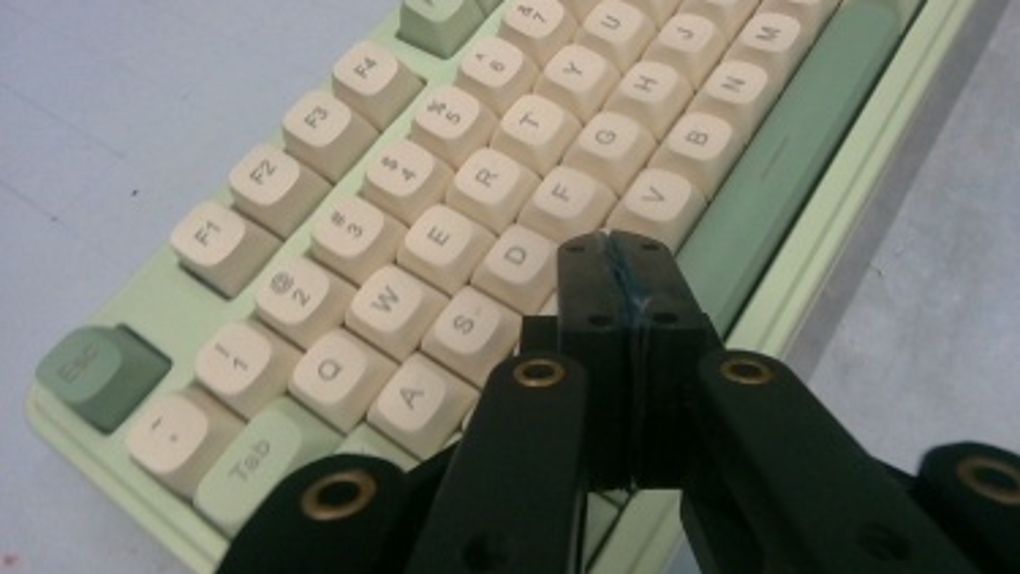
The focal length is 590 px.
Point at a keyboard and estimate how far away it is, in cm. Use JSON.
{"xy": [409, 240], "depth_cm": 13.5}
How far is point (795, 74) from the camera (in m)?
0.151
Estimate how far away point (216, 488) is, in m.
0.116
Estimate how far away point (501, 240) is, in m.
0.133
